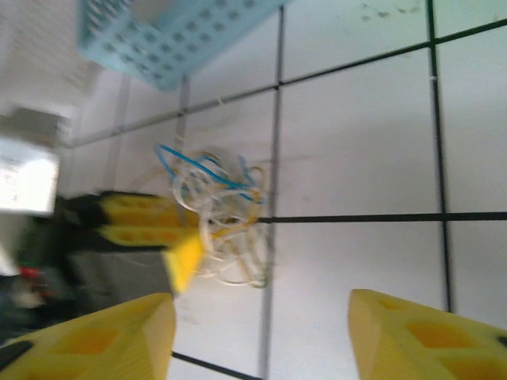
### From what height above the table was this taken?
Approx. 0.181 metres.

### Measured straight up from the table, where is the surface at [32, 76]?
Approx. 0.068 metres.

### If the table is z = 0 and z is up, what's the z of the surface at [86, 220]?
Approx. 0.078 metres.

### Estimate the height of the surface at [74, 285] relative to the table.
Approx. 0.091 metres.

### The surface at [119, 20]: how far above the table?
Approx. 0.083 metres.

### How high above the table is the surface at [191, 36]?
Approx. 0.033 metres.

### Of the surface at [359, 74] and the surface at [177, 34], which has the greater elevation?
The surface at [177, 34].

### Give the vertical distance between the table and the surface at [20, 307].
Approx. 0.107 metres.

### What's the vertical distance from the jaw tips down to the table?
Approx. 0.097 metres.

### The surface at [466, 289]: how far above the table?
Approx. 0.000 metres.

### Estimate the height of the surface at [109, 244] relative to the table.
Approx. 0.082 metres.

